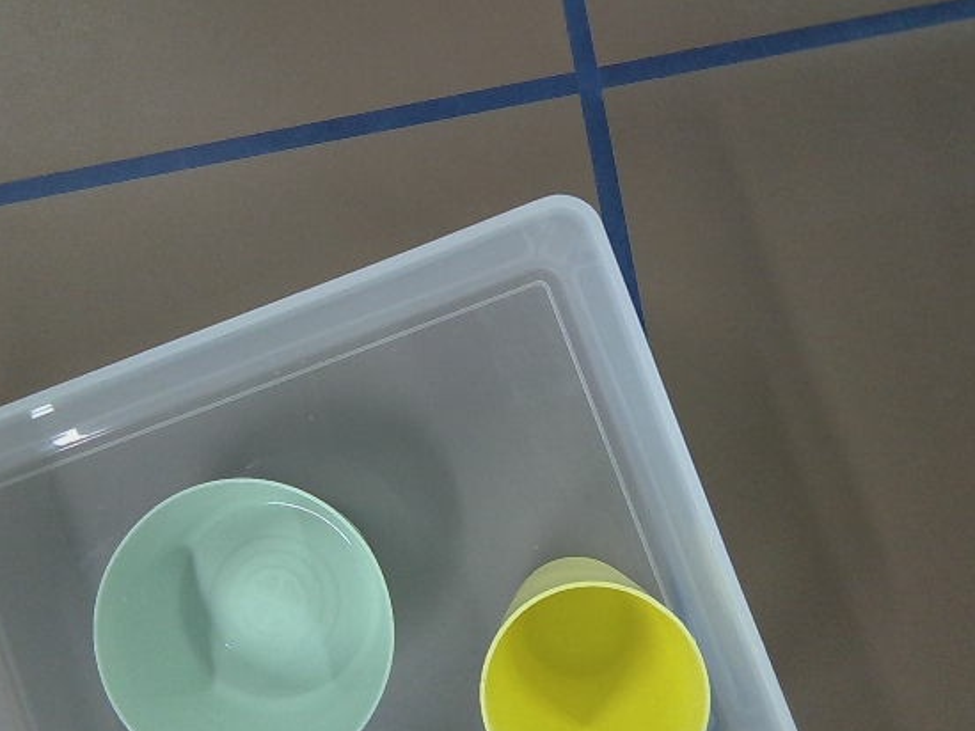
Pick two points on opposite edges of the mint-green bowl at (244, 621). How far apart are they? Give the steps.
Physical span ≈ 12.0 cm
Edge pixels: (95, 621), (391, 621)
Apparent span = 391 − 95 = 296 px
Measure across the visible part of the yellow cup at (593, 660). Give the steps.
Physical span ≈ 7.9 cm
Edge pixels: (485, 660), (702, 660)
Apparent span = 702 − 485 = 217 px
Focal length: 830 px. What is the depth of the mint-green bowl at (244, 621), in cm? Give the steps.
Distance from the camera = focal length × physical span ÷ apparent span = 830 × 12.0 ÷ 296 = 33.6 cm
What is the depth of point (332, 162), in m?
0.374
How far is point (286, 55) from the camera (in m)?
0.377
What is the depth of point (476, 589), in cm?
36.4
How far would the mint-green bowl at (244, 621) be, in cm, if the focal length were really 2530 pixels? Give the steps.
Distance from the camera = focal length × physical span ÷ apparent span = 2530 × 12.0 ÷ 296 = 102.6 cm
